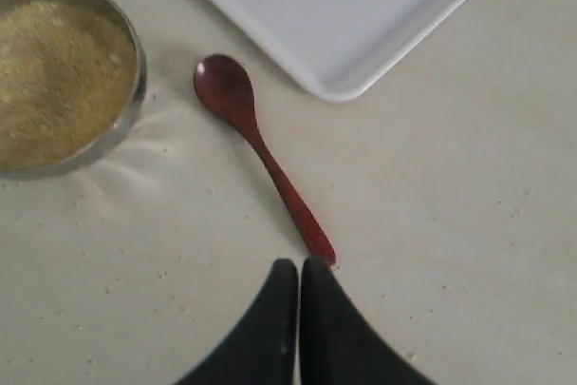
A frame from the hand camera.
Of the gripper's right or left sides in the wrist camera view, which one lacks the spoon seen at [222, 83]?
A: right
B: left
A
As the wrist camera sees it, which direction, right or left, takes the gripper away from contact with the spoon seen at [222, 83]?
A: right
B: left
A
